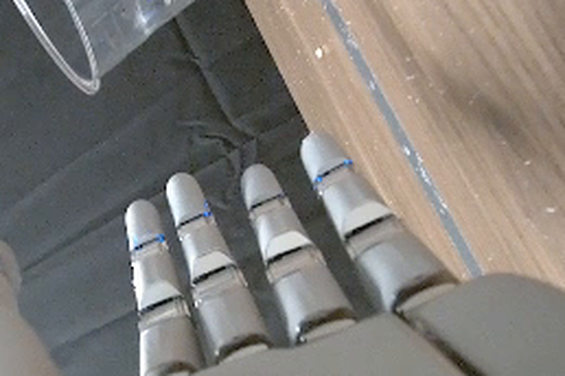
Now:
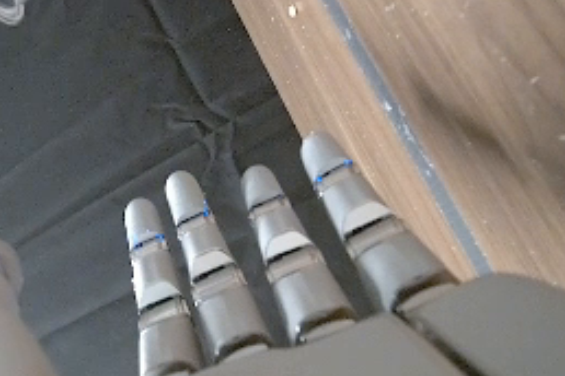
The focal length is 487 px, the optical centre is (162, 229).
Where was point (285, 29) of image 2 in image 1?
[311, 63]
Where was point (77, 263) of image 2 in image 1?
[109, 269]
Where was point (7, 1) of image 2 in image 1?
[88, 74]
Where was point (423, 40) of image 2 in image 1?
[439, 108]
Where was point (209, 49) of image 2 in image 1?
[234, 68]
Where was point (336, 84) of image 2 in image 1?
[359, 119]
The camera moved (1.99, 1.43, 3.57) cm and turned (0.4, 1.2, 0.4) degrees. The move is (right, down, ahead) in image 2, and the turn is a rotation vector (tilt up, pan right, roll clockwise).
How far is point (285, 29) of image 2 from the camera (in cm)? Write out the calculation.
In image 1: (311, 63)
Lens distortion: small, but non-square pixels can throw off triangulation
Depth by eye: about 35.3 cm
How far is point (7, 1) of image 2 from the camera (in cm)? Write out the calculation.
In image 1: (88, 74)
Lens distortion: small, but non-square pixels can throw off triangulation
Depth by eye: about 16.0 cm
